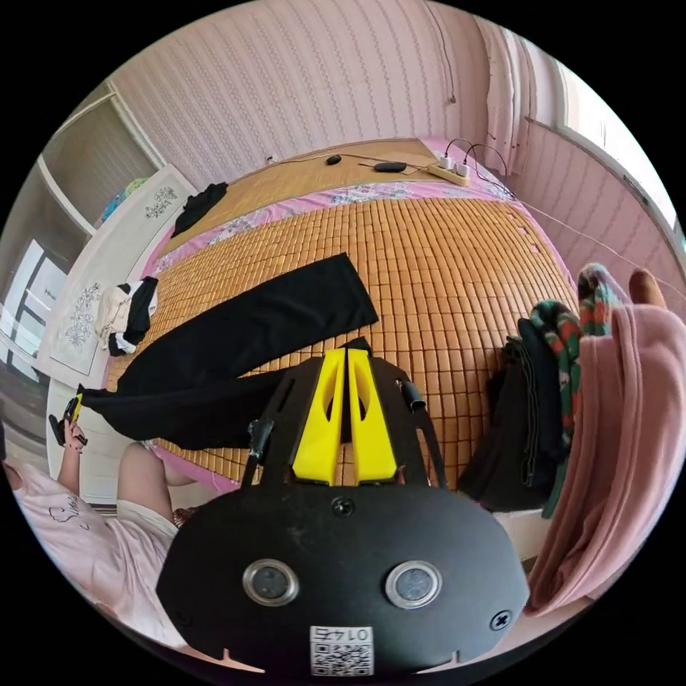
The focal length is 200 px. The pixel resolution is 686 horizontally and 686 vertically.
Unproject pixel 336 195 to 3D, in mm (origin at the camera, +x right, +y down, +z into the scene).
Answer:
(-27, -578, 624)

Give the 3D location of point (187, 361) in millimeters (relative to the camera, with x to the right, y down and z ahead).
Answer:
(-445, 36, 465)

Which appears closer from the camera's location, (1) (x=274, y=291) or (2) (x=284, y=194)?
(1) (x=274, y=291)

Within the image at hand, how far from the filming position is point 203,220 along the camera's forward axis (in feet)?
3.02

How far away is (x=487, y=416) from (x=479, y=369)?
0.08 m

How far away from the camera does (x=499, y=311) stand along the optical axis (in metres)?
0.34

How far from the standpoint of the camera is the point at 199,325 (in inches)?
19.90

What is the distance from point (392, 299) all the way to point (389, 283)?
4.6cm

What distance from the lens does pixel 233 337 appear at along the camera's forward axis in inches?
17.83

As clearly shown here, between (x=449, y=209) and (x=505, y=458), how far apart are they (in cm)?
65.2

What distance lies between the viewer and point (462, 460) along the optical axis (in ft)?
0.85

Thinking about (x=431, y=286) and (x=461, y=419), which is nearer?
(x=461, y=419)

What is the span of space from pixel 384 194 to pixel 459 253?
0.38 meters

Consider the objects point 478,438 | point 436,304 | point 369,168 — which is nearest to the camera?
point 478,438

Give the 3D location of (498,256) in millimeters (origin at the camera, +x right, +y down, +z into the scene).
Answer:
(388, -231, 382)

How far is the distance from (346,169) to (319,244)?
22.85 inches

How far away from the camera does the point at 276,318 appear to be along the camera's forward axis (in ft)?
1.45

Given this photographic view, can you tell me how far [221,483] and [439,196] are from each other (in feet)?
3.38

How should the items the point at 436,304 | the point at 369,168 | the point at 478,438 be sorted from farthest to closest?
1. the point at 369,168
2. the point at 436,304
3. the point at 478,438

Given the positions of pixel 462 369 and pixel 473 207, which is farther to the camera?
pixel 473 207

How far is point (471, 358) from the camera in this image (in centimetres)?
31.5

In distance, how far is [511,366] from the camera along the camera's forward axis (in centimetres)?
23.9

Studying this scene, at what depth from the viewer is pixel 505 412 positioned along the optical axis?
0.22 metres
